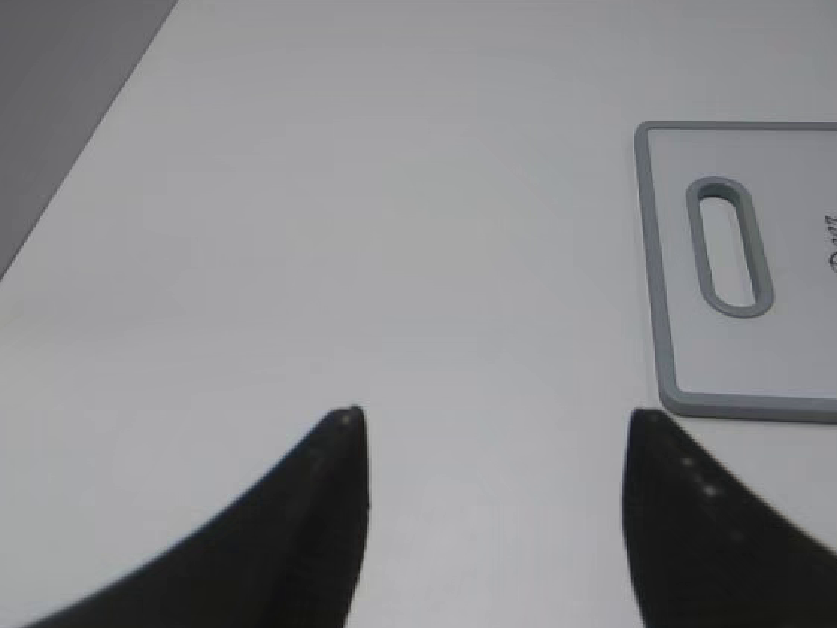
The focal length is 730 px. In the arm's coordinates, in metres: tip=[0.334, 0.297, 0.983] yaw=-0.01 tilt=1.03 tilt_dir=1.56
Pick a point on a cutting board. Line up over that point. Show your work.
Cutting board: pixel (776, 407)
Spot straight below the gripper: below the picture
Offset right in the picture: about 0.147 m
Offset up in the picture: about 0.127 m
Picture right, in the arm's axes = (cos(yaw), sin(yaw)) = (cos(-0.01), sin(-0.01)) = (1.000, -0.010)
Picture up, in the arm's axes = (-sin(yaw), cos(yaw)) = (0.010, 1.000)
Move = offset right * picture right + offset up * picture up = 0.147 * (1.000, -0.010) + 0.127 * (0.010, 1.000) = (0.148, 0.126) m
New position = tip + move = (0.334, 0.297) + (0.148, 0.126) = (0.482, 0.423) m
Distance to move = sqrt(0.148^2 + 0.126^2) = 0.194 m
Already lined up (within 0.02 m)? 0.194 >= 0.02, so no
